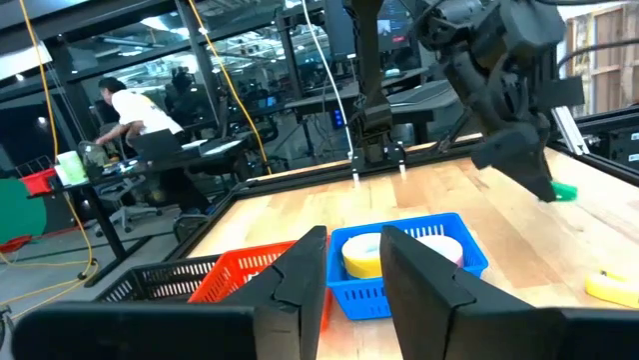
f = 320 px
Input: Is the blue basket at (360,295) beyond where the jaws end up after a 69mm advance along their pointing direction? Return a boolean.
Output: true
Input: Does aligning the hand with the blue basket at (360,295) involve moving right? Return a boolean.
Output: true
